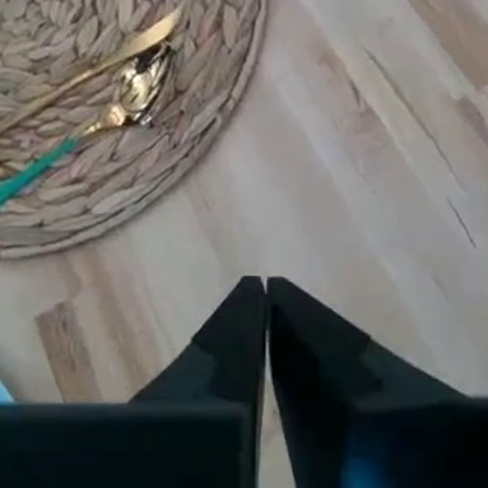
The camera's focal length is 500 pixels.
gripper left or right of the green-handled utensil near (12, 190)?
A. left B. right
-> B
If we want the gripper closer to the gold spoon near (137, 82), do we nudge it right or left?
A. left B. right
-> A
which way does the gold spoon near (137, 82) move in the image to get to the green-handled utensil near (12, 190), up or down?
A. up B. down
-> B
